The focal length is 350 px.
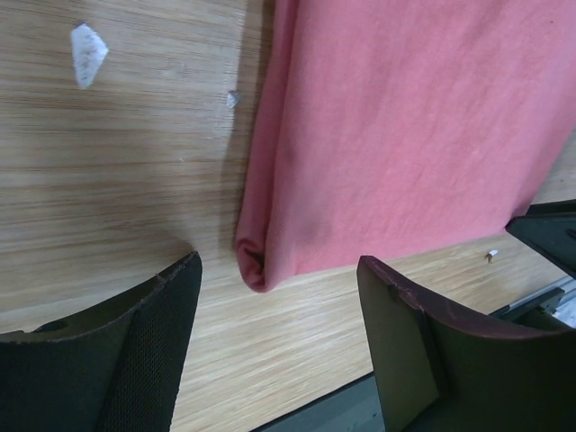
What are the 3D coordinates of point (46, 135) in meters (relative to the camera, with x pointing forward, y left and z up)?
(0.102, 0.071, 0.024)

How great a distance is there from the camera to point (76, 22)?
3.75 inches

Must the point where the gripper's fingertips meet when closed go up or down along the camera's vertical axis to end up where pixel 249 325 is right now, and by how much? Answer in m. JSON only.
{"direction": "down", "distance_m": 0.039}

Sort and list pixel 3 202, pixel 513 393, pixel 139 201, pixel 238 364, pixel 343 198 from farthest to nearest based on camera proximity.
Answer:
pixel 238 364 → pixel 343 198 → pixel 139 201 → pixel 3 202 → pixel 513 393

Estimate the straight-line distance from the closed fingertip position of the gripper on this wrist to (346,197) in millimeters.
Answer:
43

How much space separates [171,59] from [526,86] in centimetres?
18.9

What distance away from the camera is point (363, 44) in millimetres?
129

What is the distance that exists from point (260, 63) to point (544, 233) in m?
0.244

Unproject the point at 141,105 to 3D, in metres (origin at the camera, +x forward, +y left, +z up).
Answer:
(0.113, 0.047, 0.036)

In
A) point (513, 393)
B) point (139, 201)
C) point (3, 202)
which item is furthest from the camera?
point (139, 201)

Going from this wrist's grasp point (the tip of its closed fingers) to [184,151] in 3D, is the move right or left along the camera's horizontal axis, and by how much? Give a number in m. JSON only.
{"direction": "left", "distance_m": 0.034}

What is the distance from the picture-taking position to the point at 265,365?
0.210 meters

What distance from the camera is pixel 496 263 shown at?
34.1 centimetres

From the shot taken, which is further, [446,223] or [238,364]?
[446,223]

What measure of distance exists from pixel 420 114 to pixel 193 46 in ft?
0.347

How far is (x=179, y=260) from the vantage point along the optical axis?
0.449 ft

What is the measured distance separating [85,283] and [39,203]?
0.112 feet

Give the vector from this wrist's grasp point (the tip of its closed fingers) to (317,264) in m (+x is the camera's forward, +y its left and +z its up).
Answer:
(0.027, -0.017, -0.005)

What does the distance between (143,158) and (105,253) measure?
38 mm

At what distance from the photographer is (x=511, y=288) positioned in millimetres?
402

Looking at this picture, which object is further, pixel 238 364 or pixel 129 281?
pixel 238 364

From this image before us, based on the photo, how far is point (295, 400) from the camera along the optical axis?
248 millimetres

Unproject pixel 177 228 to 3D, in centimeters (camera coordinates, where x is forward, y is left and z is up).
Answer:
(13.9, 4.4, -0.4)

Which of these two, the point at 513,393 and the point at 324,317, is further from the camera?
the point at 324,317

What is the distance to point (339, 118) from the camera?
0.138 metres

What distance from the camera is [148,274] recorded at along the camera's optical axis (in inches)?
5.53

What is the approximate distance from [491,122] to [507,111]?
1.2 cm
